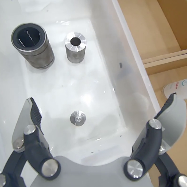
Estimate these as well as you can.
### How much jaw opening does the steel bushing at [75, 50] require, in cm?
~3.4 cm

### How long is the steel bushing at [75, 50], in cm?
~5.9 cm

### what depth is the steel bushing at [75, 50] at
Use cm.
~19.4 cm

